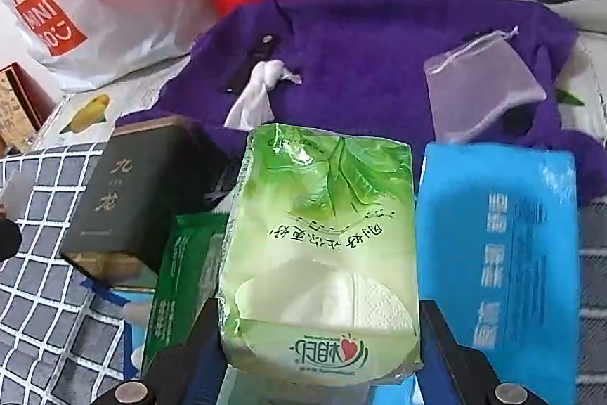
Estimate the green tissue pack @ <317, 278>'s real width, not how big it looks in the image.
5.2 centimetres
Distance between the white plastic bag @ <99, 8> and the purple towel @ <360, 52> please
29.0 centimetres
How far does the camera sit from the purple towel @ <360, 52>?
39.9 centimetres
